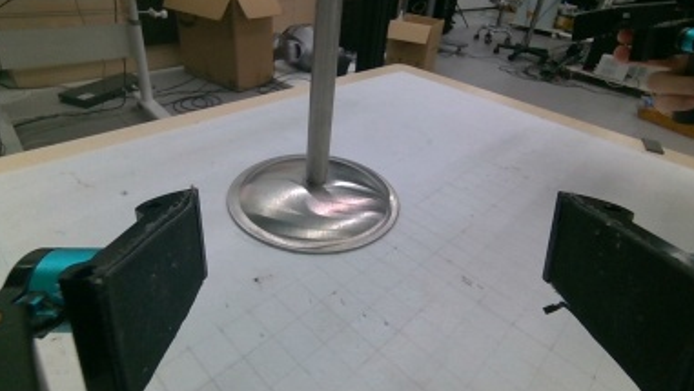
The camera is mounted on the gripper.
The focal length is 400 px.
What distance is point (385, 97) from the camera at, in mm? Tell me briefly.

The distance from the camera to point (385, 97) is 597 millimeters.

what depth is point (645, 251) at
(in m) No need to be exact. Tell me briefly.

Point (645, 251) sits 0.07 meters from the camera.

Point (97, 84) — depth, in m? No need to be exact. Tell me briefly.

Measured from the camera, point (97, 84) is 1.95 meters away.

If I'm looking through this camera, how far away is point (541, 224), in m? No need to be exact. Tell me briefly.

The distance from the camera to point (541, 224) is 0.35 meters.

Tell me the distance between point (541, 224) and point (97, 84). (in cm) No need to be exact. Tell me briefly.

In the real scene, point (541, 224) and point (97, 84) are separated by 223 centimeters, point to point.

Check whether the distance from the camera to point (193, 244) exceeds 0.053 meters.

Yes

